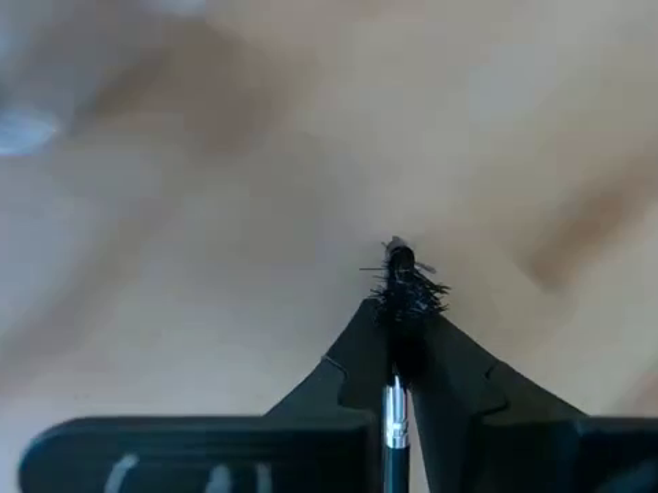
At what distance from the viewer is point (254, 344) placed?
0.306 ft

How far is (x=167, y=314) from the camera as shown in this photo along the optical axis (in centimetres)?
9.0

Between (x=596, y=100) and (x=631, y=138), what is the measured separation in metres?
0.012

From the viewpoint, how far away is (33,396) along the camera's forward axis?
9.3 cm

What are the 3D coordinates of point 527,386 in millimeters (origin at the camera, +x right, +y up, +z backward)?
(30, -21, -64)

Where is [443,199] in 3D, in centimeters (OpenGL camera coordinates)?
(2.3, 0.9, -8.7)

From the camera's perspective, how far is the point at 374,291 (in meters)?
0.091

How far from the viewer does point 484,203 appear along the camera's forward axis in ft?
0.288

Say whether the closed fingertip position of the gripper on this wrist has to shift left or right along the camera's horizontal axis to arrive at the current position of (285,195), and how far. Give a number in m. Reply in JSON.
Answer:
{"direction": "left", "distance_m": 0.026}

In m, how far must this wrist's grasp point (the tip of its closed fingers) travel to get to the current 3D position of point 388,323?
0.019

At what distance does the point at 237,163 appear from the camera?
0.082 meters

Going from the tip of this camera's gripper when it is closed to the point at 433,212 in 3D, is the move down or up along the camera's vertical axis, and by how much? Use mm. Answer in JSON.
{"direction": "up", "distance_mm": 27}

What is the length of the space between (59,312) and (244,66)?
2.28 inches

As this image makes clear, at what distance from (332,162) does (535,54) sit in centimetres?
4.3

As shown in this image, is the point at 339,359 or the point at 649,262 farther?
the point at 649,262

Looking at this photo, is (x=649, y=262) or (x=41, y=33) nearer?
(x=41, y=33)

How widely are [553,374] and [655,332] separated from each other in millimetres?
27

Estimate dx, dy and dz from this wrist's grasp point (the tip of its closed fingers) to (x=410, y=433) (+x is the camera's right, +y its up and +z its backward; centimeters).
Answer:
(0.1, -2.4, 0.5)

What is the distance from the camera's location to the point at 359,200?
0.281ft

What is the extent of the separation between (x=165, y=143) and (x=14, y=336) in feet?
0.158

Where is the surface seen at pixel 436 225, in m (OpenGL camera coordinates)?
(0.022, 0.004, -0.088)

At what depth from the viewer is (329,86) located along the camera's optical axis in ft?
0.260

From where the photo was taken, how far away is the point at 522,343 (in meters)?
0.099
